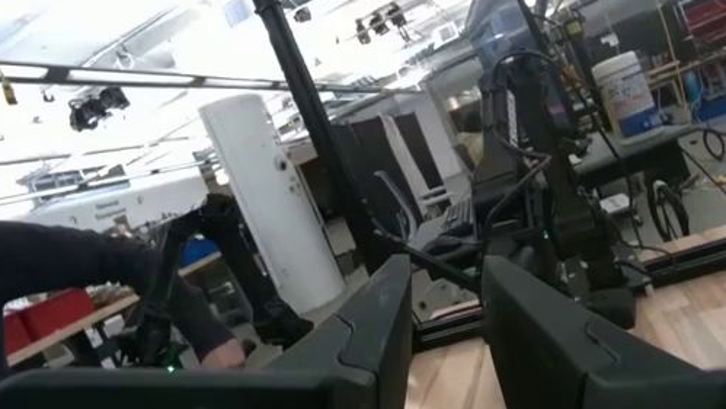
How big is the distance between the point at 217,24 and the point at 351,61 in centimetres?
151.9

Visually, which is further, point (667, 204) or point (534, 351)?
point (667, 204)

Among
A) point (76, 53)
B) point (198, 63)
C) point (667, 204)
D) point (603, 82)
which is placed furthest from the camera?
point (198, 63)

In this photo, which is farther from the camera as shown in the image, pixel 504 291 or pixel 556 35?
pixel 556 35

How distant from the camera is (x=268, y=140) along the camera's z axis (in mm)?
4729

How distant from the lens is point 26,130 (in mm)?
4752

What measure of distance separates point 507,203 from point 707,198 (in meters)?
3.706

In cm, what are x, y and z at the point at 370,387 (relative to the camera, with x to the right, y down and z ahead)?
(0.1, 2.1, 5.5)

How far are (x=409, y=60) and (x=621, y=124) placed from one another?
4.490 metres

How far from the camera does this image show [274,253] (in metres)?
4.723

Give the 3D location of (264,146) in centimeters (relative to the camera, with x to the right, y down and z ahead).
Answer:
(-95.8, -57.5, 472.0)

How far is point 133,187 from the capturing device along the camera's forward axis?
5.471 meters

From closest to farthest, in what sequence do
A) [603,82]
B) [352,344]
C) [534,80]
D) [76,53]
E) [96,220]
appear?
1. [352,344]
2. [534,80]
3. [603,82]
4. [76,53]
5. [96,220]

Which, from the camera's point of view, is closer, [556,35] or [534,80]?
[534,80]

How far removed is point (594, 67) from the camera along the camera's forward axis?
112.8cm

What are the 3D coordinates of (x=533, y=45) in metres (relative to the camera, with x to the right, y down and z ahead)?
(0.380, -0.354, 1.014)

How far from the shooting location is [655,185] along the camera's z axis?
148.2 cm

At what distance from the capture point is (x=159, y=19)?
4.151 metres

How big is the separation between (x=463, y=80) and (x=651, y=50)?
197.1 cm

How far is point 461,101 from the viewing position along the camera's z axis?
5.379 m

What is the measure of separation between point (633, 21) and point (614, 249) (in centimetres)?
491.7

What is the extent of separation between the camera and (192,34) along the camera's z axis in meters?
4.451

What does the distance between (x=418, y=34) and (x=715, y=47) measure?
10.018 feet
